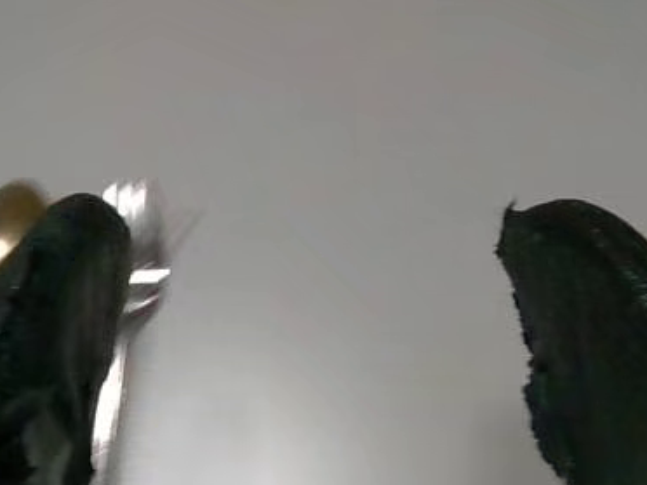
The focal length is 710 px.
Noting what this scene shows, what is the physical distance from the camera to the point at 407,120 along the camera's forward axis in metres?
0.370

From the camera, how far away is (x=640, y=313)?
0.074 meters

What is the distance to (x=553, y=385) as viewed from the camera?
92mm

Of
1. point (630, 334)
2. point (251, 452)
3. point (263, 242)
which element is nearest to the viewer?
point (630, 334)

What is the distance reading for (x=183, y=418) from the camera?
22.3 centimetres

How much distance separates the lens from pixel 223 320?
0.256m

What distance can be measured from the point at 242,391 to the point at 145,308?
0.054 m

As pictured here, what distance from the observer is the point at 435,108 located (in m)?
0.380

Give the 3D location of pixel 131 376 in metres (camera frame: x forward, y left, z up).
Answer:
(0.235, 0.064, -0.044)

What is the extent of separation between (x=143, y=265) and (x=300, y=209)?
0.236ft

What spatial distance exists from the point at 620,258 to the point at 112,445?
17.6 cm

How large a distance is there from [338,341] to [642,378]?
179 mm

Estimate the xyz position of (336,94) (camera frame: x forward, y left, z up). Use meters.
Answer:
(0.392, -0.007, 0.083)

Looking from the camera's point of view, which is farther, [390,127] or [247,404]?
[390,127]

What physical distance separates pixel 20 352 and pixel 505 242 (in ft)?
0.228

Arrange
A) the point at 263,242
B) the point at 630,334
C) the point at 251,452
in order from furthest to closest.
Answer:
the point at 263,242
the point at 251,452
the point at 630,334

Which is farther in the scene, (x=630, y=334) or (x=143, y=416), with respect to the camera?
(x=143, y=416)

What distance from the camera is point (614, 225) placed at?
0.280ft

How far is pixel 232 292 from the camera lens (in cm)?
26.8

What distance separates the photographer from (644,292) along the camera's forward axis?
75 mm

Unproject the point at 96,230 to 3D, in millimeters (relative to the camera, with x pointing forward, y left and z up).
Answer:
(86, 28, 1)

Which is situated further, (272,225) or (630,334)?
(272,225)

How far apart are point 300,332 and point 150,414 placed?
2.28 inches
